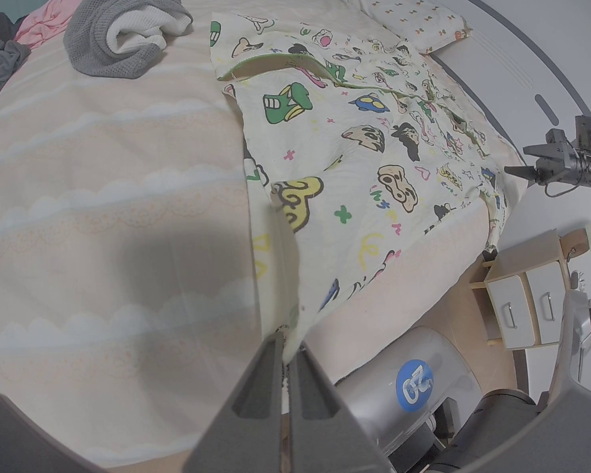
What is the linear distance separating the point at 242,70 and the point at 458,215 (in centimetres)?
28.7

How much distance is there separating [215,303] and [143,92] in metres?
0.193

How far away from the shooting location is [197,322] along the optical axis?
0.091m

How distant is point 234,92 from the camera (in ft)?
0.475

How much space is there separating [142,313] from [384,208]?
16.3cm

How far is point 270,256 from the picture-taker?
110mm

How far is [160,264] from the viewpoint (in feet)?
0.307

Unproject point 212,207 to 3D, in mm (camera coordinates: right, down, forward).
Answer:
(-49, -17, 115)

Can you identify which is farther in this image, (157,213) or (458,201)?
(458,201)

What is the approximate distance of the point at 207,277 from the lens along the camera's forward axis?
0.100 metres

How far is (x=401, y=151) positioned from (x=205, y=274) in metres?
0.219

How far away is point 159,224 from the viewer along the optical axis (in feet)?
0.330

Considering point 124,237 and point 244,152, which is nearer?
point 124,237

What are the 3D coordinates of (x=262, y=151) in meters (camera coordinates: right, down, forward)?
(-0.023, -0.059, 0.136)

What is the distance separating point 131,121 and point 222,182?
96 millimetres

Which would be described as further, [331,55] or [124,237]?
[331,55]

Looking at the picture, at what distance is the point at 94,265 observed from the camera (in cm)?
8.0

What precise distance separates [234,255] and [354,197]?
2.72 inches

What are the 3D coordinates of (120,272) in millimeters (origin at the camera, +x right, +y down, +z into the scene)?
(-89, 19, 84)

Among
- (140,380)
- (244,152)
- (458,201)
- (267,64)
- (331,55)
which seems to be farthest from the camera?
(331,55)

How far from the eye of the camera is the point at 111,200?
0.311ft

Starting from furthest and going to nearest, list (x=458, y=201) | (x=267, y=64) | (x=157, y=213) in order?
1. (x=458, y=201)
2. (x=267, y=64)
3. (x=157, y=213)

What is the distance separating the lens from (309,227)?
79 millimetres
